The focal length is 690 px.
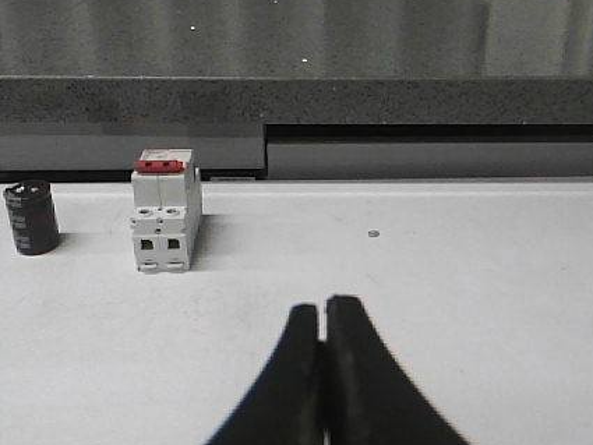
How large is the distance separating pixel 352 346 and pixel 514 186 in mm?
514

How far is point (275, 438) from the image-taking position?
0.08 m

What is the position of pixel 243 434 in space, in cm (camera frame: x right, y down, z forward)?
(-0.6, 2.3, 7.7)

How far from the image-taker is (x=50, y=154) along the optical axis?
0.58 m

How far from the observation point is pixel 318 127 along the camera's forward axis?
1.908 ft

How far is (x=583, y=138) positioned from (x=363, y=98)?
19.6 cm

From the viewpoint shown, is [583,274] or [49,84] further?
[49,84]

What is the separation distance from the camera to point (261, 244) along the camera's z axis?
19.80 inches

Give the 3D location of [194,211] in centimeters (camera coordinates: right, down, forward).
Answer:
(-7.3, -0.8, 49.4)

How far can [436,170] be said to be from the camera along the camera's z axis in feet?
1.93

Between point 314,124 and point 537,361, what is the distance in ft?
0.88

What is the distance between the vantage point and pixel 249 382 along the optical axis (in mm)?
384

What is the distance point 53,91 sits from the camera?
0.54 m

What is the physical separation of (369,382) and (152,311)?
1.206ft

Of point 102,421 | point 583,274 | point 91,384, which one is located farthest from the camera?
point 583,274

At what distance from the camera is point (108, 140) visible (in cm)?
57.5

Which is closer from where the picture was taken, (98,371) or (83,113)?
(98,371)

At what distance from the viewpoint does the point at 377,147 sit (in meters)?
0.58

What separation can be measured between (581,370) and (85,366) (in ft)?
0.90

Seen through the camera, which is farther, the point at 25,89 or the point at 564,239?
the point at 25,89

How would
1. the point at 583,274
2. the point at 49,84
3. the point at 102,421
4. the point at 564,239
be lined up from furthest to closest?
the point at 49,84, the point at 564,239, the point at 583,274, the point at 102,421

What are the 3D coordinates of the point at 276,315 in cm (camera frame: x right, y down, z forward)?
(-1.2, 5.8, 43.3)

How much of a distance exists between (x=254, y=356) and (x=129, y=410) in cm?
7.4
